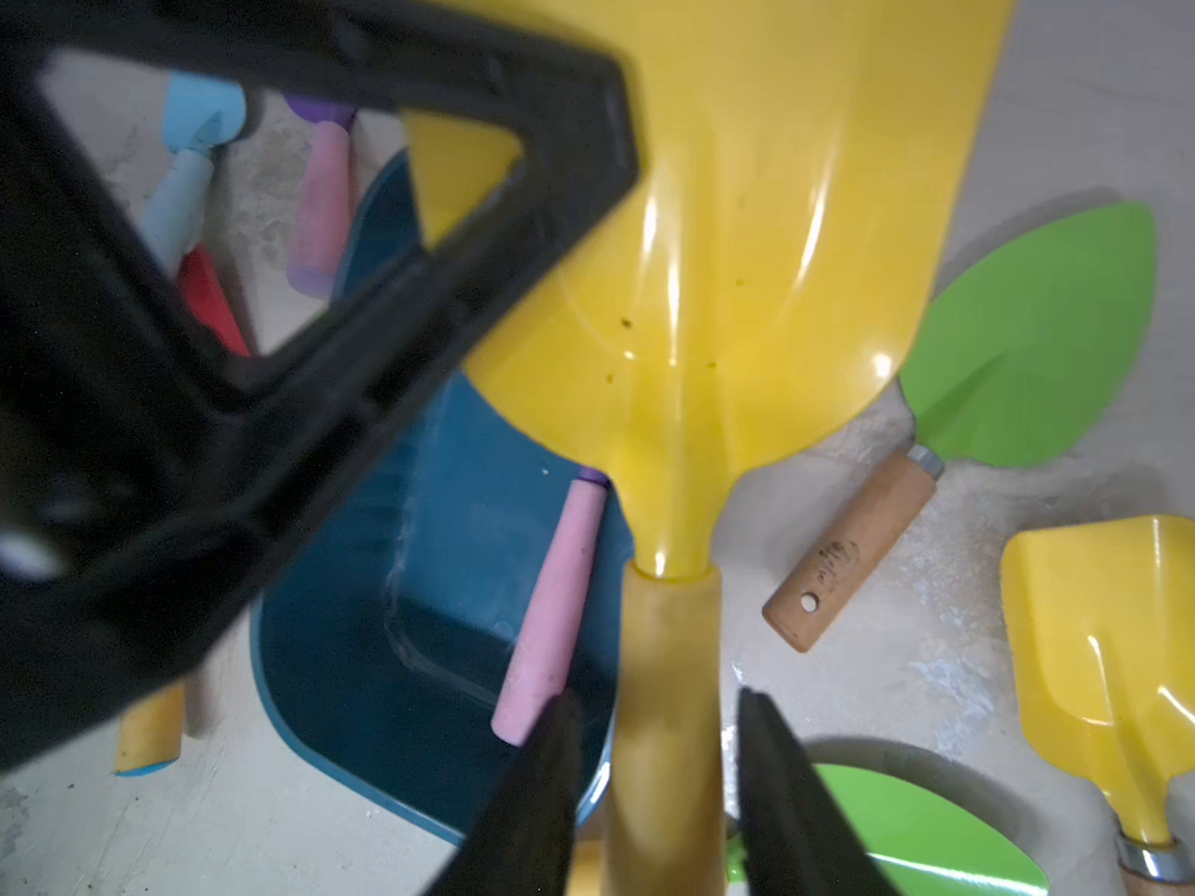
(1) Estimate depth: the yellow handle at (665, 812).
(a) 17 centimetres
(b) 80 centimetres
(c) 37 centimetres
(d) 8 centimetres
Solution: d
(2) How long is the wooden handle at (898, 489) at its longest point?
(a) 8 centimetres
(b) 14 centimetres
Solution: a
